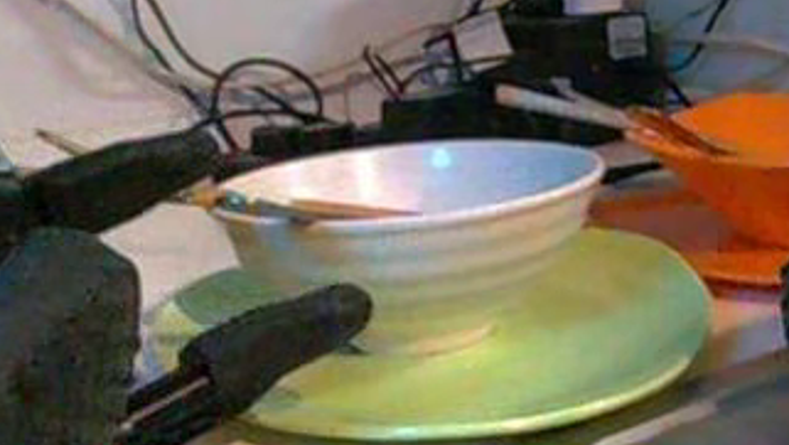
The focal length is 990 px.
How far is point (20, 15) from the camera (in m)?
0.789
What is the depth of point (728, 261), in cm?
45.6
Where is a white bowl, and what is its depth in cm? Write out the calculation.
Location: (529, 217)
Edge pixels: (242, 261), (571, 237)
Span in pixels = √((571 - 242)² + (261 - 237)²) = 330 px
Actual span ≈ 11.8 cm
Depth = focal length · actual span / span in pixels = 990 · 11.8 / 330 = 35.4 cm
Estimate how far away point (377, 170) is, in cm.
45.1
